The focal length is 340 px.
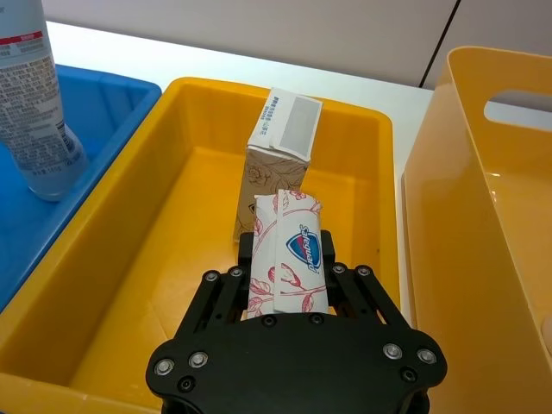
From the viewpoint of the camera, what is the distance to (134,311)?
0.708 feet

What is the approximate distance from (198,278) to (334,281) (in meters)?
0.118

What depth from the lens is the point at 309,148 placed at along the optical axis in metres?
0.184

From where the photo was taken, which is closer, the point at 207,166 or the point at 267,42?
the point at 207,166

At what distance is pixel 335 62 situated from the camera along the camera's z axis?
42.2cm

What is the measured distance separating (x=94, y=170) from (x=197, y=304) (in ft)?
0.394

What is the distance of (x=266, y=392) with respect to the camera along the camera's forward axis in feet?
0.307

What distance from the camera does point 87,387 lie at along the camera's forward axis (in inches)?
7.35

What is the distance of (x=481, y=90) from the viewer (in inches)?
10.64

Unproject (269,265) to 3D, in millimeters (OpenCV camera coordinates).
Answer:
(-3, 25, 142)

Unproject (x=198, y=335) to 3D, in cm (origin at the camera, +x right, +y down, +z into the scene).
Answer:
(-2.6, 4.3, 11.1)

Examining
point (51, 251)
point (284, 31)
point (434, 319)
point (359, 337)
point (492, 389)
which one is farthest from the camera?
point (284, 31)

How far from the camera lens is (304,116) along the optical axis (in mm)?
198

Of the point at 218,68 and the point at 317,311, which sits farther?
the point at 218,68

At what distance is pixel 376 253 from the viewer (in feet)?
0.650

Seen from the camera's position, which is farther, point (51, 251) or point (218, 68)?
point (218, 68)

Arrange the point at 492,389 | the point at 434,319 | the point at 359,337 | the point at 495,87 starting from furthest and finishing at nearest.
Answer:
the point at 495,87 → the point at 434,319 → the point at 492,389 → the point at 359,337

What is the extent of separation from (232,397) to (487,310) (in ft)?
0.386

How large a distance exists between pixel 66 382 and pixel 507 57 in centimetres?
35.8

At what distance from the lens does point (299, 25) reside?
1.292 feet

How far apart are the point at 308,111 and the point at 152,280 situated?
0.152m

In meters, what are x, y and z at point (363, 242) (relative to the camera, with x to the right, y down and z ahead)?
(0.062, 0.026, 0.244)

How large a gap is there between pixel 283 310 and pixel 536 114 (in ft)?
1.463
